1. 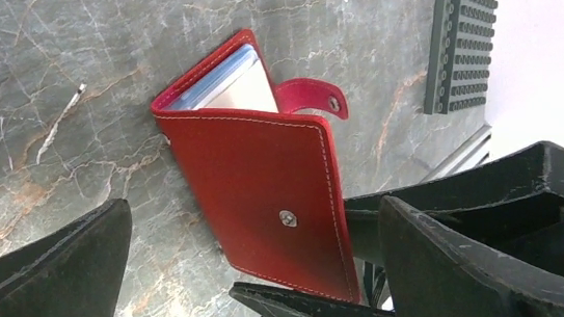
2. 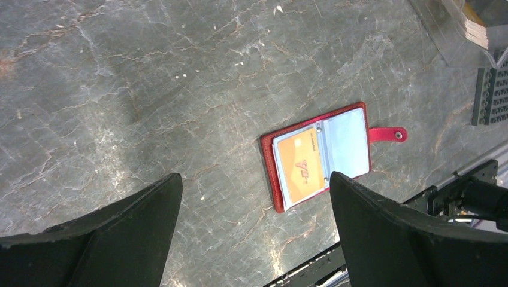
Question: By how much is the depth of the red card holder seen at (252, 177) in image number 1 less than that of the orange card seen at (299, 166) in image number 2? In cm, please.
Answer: 12.7

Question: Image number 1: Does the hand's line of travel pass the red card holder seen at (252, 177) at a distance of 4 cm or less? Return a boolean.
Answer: true

